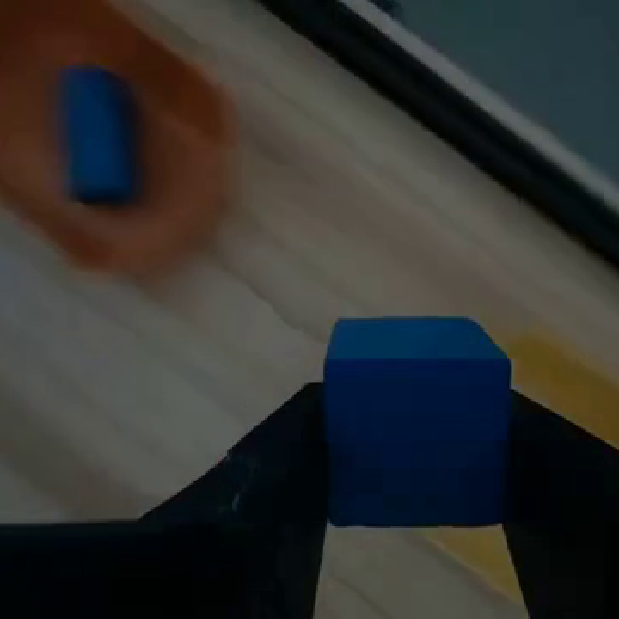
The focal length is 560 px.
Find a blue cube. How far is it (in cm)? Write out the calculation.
Pixel: (418, 418)
Endpoints: (325, 422), (508, 422)
Size in the image = 508 - 325 = 183 px
Real size ~ 2.9 cm
Distance = focal length * real size / size in the image = 560 * 2.9 / 183 = 8.9 cm
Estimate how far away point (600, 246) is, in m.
0.309
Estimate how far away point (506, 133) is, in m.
0.299
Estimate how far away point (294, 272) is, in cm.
30.1
